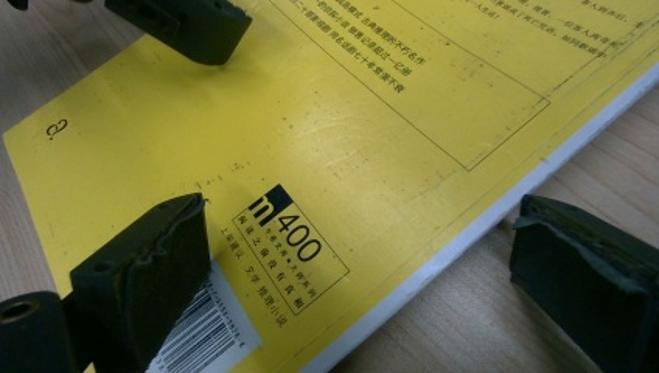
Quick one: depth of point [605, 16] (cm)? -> Approximately 12.2 cm.
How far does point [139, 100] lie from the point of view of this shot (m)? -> I'd say 0.147 m.
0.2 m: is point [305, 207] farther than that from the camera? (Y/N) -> N
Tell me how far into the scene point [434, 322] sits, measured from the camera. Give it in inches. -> Close to 3.9 in.
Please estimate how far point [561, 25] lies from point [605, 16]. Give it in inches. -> Around 0.6 in.
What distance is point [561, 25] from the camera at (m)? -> Close to 0.124 m.
